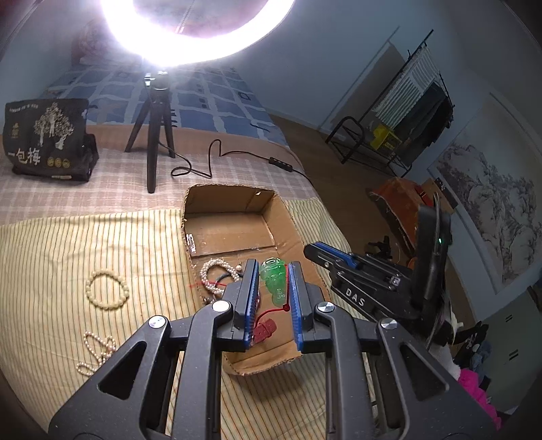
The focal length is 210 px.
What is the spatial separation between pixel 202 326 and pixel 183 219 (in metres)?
0.204

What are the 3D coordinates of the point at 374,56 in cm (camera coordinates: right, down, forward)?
(99.6, -152.7, 139.9)

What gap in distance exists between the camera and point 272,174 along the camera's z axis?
0.516 metres

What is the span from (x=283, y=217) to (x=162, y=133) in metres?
0.341

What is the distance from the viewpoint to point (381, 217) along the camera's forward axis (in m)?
1.530

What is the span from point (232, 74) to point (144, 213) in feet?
3.745

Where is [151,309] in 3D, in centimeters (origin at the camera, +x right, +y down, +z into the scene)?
(-15.0, 12.0, 20.9)

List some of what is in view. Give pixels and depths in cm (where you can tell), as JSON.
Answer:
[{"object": "small pearl strand", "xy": [97, 352]}, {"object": "green jade pendant", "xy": [274, 282], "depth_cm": 11.5}, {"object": "pearl bracelet", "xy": [217, 276]}, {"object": "striped bedspread", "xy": [68, 244]}, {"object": "cream bead bracelet", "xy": [107, 288]}, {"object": "open cardboard box", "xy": [237, 206], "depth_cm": 36.4}]

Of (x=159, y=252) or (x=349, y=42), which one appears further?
(x=349, y=42)

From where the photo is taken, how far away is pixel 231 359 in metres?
0.213

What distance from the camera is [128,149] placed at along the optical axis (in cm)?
33.4

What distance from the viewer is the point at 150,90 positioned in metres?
0.230

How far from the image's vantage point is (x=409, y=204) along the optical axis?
134.9cm

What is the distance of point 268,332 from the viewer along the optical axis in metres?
0.209

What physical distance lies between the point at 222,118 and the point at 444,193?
1898 millimetres

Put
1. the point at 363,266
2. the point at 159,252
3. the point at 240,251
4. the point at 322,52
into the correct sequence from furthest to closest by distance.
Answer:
1. the point at 322,52
2. the point at 240,251
3. the point at 159,252
4. the point at 363,266

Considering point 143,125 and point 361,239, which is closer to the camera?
point 143,125

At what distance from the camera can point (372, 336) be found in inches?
2.48
